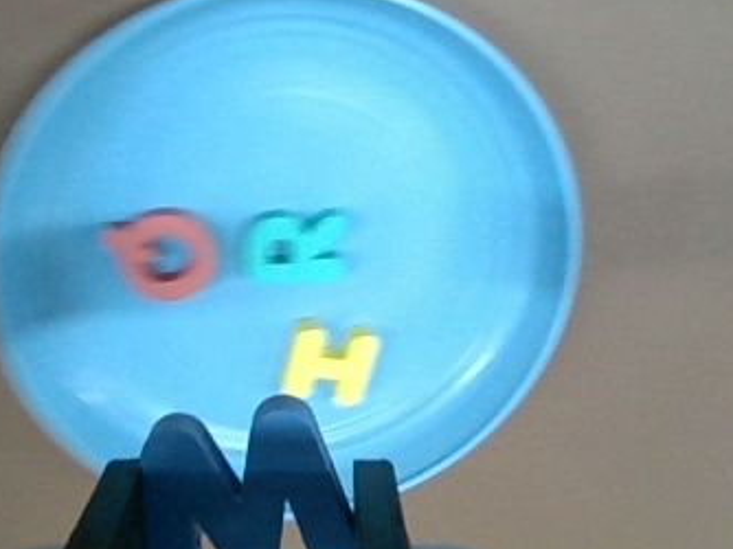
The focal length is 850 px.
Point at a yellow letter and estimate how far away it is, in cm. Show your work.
Location: (312, 363)
Edge pixels: (289, 355), (371, 369)
Span in pixels = sqrt((371 - 289)^2 + (369 - 355)^2) = 83 px
True span: about 3.1 cm
Distance from the camera = focal length * true span / span in pixels = 850 * 3.1 / 83 = 31.7 cm
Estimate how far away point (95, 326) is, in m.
0.296
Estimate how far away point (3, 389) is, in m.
0.313
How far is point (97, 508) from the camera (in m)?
0.138
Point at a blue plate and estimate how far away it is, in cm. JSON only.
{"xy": [288, 185], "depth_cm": 29.1}
